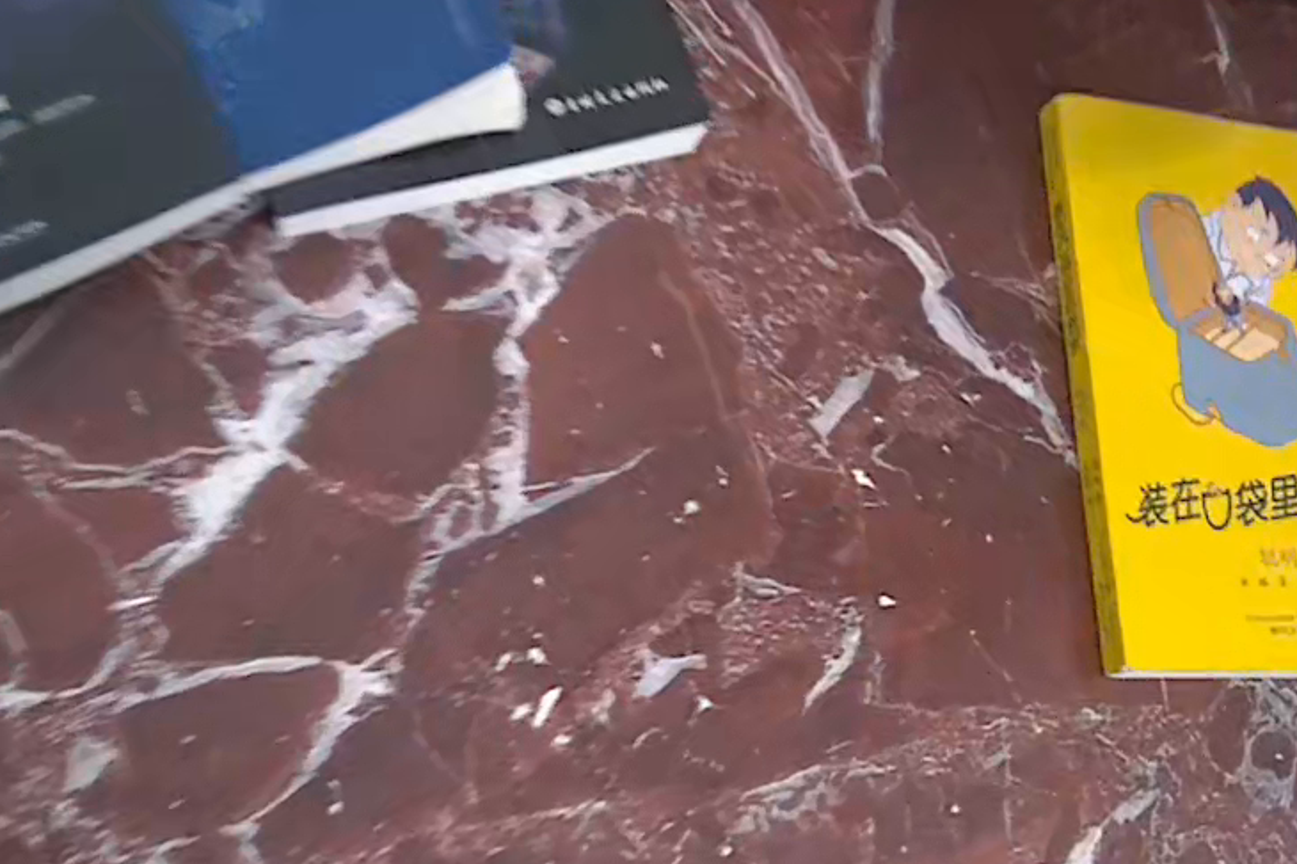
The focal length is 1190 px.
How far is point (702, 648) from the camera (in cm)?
37.8
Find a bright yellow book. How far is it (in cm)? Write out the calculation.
Location: (1248, 425)
Opposite edges: (1223, 121), (1286, 674)
Size in pixels = sqrt((1286 - 1223)**2 + (674 - 121)**2) = 557 px
Actual size ~ 21.0 cm
Depth = focal length * actual size / size in pixels = 1190 * 21.0 / 557 = 44.9 cm
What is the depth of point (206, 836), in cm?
32.1
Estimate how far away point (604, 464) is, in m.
0.38
